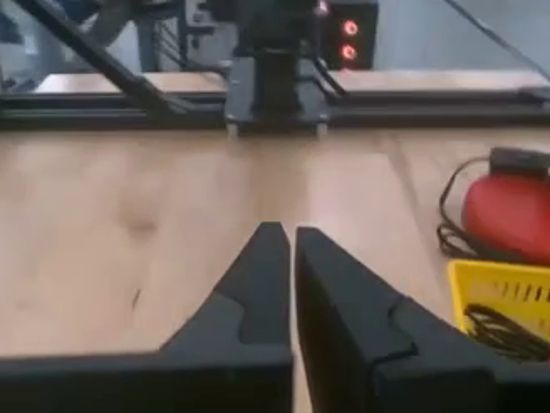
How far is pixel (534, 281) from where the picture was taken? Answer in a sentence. Pixel (534, 281) sits 37.6 centimetres from the camera.
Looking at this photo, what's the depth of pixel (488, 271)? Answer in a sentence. The camera sees pixel (488, 271) at a depth of 37.7 centimetres.
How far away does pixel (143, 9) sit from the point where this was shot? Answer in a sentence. From the lens, pixel (143, 9) is about 35.6 centimetres away.
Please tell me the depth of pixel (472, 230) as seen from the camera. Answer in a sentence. The z-distance from the camera to pixel (472, 230) is 48.8 centimetres.
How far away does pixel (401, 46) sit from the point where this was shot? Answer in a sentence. In camera coordinates, pixel (401, 46) has a depth of 321.1 centimetres.
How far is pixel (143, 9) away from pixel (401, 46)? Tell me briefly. Straight-line distance, pixel (143, 9) to pixel (401, 46): 308.6 centimetres.
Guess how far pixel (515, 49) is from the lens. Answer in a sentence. The camera is separated from pixel (515, 49) by 307.1 centimetres.
